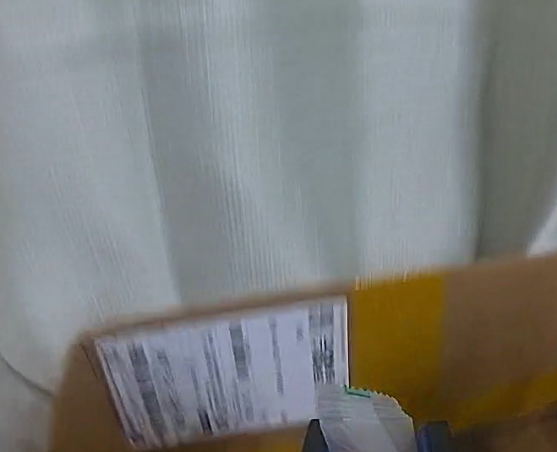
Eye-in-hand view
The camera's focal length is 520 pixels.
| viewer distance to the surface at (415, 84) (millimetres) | 235 |
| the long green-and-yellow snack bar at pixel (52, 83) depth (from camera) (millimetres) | Not in this picture. |
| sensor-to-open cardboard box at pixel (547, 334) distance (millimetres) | 285 |
